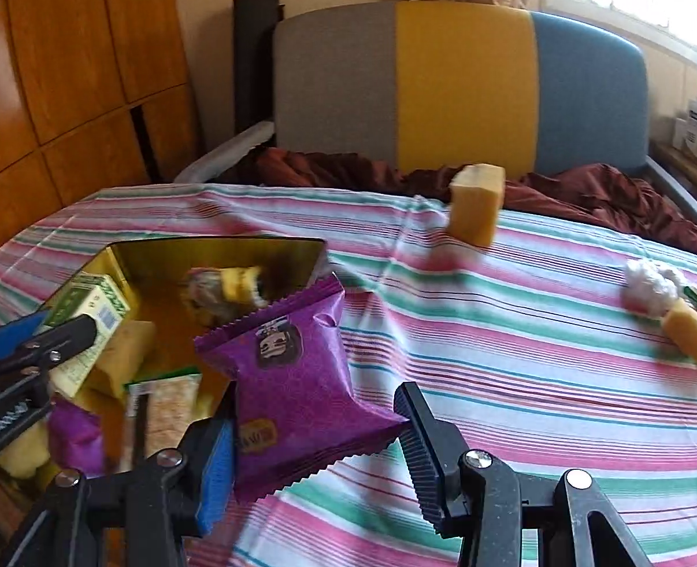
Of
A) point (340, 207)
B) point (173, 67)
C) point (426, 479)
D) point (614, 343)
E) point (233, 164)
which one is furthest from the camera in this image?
point (173, 67)

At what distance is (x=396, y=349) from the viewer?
0.836ft

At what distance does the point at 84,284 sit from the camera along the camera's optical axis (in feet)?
0.560

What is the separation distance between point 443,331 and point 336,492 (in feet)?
0.493

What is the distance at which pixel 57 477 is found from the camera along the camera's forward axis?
0.054m

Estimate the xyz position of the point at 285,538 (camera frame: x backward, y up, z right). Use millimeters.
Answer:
(-151, -135, -31)

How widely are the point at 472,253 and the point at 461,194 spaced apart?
61 millimetres

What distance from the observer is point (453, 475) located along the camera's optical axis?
0.073 meters

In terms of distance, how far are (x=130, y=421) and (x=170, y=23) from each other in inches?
58.73

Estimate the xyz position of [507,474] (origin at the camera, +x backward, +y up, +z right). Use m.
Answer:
(-0.070, -0.045, 0.039)

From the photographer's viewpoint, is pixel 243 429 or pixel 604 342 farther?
pixel 604 342

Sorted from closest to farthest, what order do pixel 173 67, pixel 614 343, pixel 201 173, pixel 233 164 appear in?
pixel 614 343
pixel 201 173
pixel 233 164
pixel 173 67

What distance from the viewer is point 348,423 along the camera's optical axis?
0.296 ft

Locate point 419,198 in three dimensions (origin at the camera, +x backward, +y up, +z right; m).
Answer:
(-0.467, 0.115, 0.097)

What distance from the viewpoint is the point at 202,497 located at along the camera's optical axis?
0.213 ft

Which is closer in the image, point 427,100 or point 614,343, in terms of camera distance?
point 614,343

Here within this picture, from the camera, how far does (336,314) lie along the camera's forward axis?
0.115 m

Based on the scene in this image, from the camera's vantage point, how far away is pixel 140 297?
13.34 inches

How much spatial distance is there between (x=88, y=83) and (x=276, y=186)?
0.844 metres

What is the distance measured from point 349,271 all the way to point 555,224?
0.296m

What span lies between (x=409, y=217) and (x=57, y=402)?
0.399 meters

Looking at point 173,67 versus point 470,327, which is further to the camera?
point 173,67

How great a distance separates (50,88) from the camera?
2.017 feet
